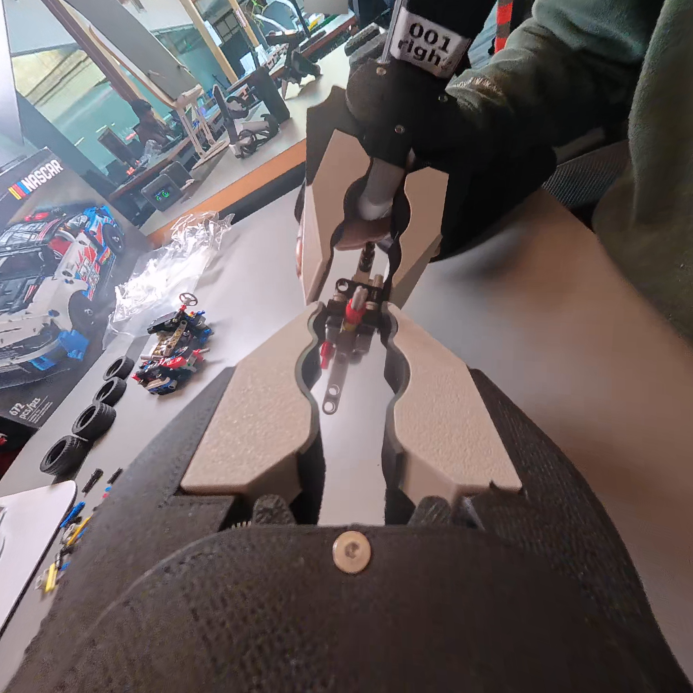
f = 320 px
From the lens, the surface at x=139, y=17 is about 4.797 meters away.
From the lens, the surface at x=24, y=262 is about 0.497 meters away.
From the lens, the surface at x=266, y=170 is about 0.602 meters away.
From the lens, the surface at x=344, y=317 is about 0.135 meters away.
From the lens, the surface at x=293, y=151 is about 0.578 meters away.
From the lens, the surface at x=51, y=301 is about 0.522 meters away.
